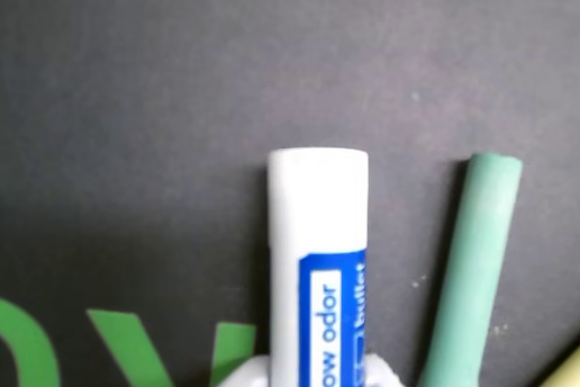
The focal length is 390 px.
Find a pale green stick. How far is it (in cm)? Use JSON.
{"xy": [470, 287], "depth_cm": 7.6}
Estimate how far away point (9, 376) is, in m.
0.08
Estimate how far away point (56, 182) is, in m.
0.08
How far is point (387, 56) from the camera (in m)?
0.08
